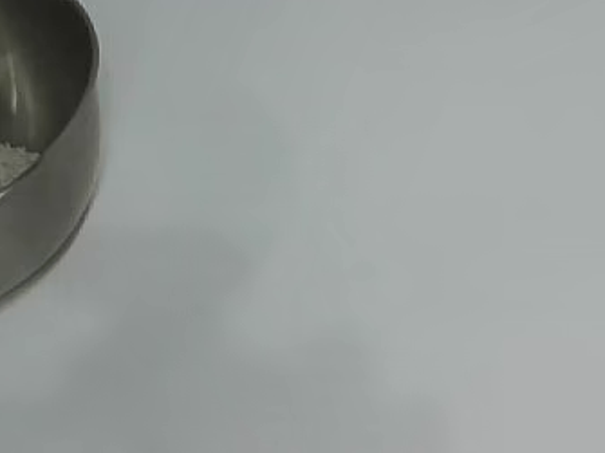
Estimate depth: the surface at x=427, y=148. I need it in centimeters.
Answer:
48.2 cm
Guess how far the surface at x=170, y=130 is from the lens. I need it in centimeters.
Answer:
50.4 cm
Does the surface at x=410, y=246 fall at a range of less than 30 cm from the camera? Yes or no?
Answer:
no
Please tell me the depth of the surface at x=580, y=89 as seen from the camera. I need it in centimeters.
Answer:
51.1 cm
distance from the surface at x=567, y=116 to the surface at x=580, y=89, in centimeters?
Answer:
2.7 cm
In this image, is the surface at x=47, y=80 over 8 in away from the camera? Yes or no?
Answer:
yes
